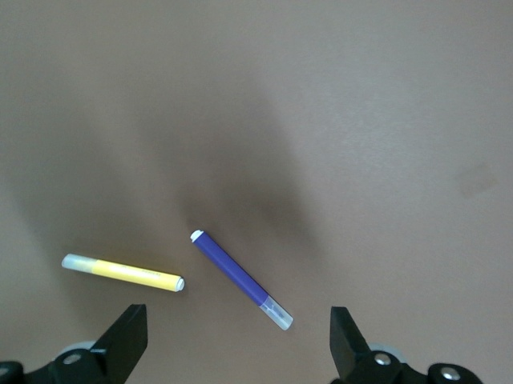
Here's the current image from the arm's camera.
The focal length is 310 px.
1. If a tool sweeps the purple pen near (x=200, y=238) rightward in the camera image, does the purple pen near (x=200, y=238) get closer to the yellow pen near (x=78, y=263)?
No
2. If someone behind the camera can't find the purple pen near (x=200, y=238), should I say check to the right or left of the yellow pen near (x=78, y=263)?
Right
